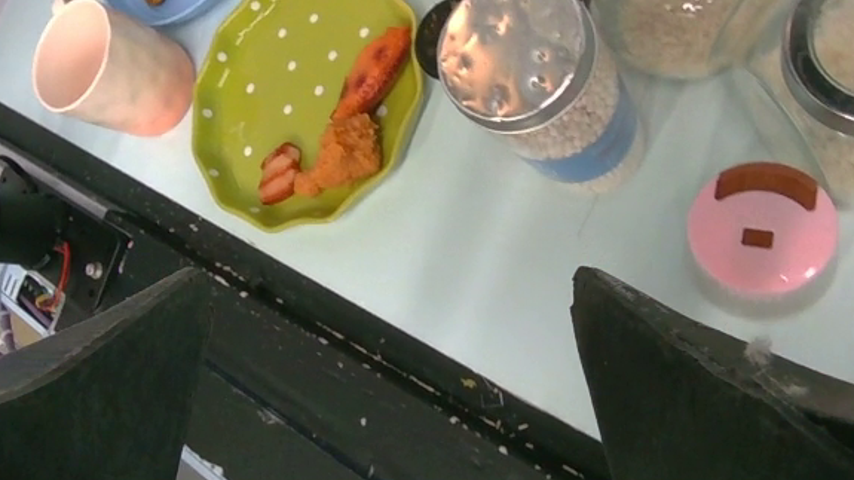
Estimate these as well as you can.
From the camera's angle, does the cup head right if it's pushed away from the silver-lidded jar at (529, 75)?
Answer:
no
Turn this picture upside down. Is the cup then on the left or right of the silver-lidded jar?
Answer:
right
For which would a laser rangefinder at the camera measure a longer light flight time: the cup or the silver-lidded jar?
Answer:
the cup
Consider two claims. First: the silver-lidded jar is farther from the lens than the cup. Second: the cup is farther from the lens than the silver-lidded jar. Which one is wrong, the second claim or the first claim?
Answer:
the first claim
